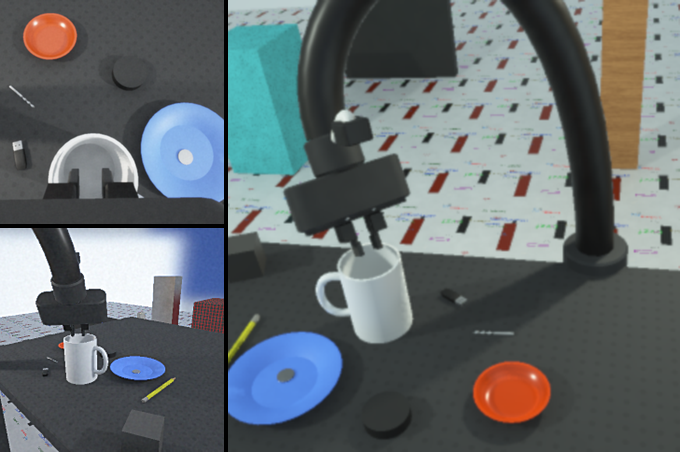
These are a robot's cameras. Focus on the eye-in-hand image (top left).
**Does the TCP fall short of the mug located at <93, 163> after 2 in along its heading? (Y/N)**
Y

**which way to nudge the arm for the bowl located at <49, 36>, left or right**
Left, judging by the image.

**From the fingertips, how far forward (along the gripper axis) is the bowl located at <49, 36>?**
About 0.194 m along the axis.

